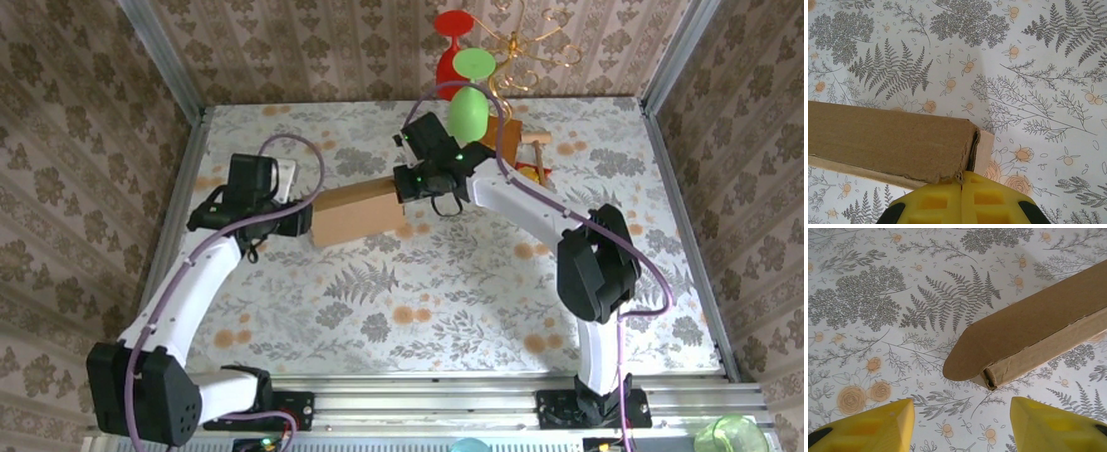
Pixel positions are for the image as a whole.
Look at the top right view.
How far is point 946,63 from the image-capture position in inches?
10.44

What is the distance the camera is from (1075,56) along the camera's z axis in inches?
8.67

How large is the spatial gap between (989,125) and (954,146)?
0.493ft

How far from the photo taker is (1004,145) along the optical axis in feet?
0.74

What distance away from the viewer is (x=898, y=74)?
28.5 centimetres

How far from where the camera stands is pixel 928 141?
0.10 m

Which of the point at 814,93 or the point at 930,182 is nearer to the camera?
the point at 930,182

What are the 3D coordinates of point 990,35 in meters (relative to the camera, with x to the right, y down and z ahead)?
(0.045, -0.106, 0.254)

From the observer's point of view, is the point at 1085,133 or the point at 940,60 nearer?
the point at 1085,133

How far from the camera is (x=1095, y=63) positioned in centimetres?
21.3

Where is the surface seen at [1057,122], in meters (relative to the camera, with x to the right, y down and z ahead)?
(0.117, 0.013, 0.214)

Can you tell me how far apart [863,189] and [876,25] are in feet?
0.88

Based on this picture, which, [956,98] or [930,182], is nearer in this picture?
[930,182]

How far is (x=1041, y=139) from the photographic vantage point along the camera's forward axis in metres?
0.22

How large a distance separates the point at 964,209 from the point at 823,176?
0.33 metres

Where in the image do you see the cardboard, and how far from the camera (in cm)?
[888, 140], 9.7 cm

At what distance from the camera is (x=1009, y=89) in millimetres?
235

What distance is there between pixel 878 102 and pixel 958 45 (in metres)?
0.15
